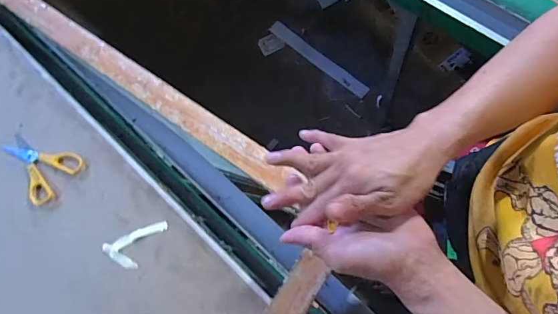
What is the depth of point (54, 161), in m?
0.545
